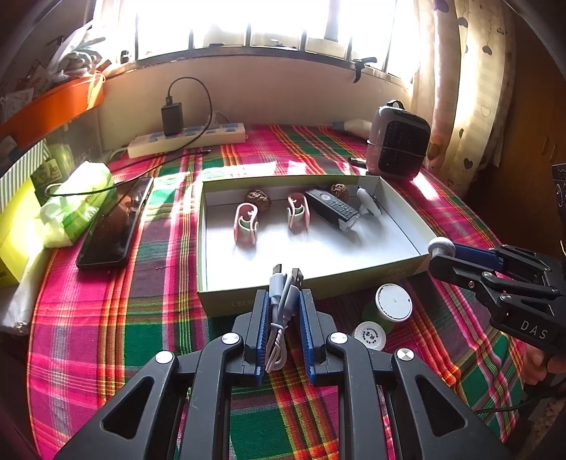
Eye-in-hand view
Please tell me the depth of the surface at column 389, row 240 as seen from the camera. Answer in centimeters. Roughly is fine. 24
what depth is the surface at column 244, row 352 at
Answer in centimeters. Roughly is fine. 7
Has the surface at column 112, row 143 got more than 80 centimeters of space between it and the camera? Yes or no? No
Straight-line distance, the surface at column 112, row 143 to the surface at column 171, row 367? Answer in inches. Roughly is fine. 24
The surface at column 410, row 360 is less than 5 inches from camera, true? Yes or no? Yes
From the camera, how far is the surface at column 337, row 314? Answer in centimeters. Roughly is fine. 17
